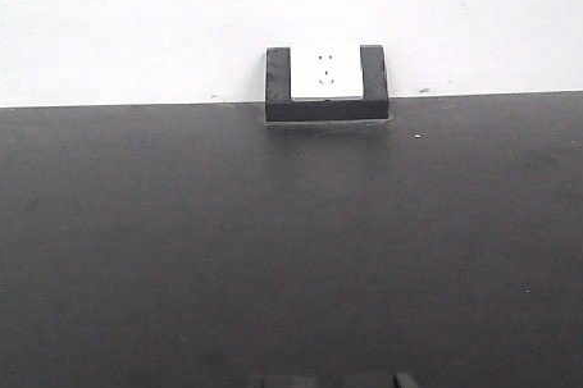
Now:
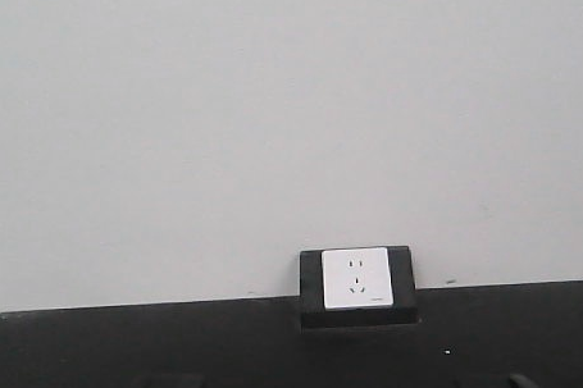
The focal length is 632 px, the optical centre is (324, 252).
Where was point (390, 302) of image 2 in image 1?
[360, 95]
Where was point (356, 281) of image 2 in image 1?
[326, 73]
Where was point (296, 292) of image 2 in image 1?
[262, 92]
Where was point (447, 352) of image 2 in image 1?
[418, 136]
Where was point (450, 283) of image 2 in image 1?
[423, 92]
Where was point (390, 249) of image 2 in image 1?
[362, 46]
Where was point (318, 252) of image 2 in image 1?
[286, 49]
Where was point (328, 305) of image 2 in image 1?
[295, 96]
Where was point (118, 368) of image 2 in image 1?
[70, 146]
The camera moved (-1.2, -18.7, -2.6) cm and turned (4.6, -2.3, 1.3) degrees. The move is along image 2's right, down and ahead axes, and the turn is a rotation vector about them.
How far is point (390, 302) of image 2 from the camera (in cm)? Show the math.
In image 1: (360, 95)
Lens distortion: small
Corrected for the turn = (360, 95) rotated by (-4.6, 2.3, -1.3) degrees = (382, 147)
Disparity in y = 147 − 302 = -155 px
Pixels from centre = 147 − 252 = -105 px
Depth = (focal length × move down − pixels from centre × move ahead) ÷ disparity = (632 × (-18.7) − (-105) × (-2.6)) ÷ (-155) = (-11818.4 − 273) ÷ (-155) = -12091.4 ÷ (-155) = 78.0 cm
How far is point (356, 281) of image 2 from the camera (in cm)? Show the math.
In image 1: (326, 73)
Lens distortion: small
Corrected for the turn = (326, 73) rotated by (-4.6, 2.3, -1.3) degrees = (348, 126)
Disparity in y = 126 − 281 = -155 px
Pixels from centre = 126 − 252 = -126 px
Depth = (focal length × move down − pixels from centre × move ahead) ÷ disparity = (632 × (-18.7) − (-126) × (-2.6)) ÷ (-155) = (-11818.4 − 327.6) ÷ (-155) = -12146 ÷ (-155) = 78.4 cm
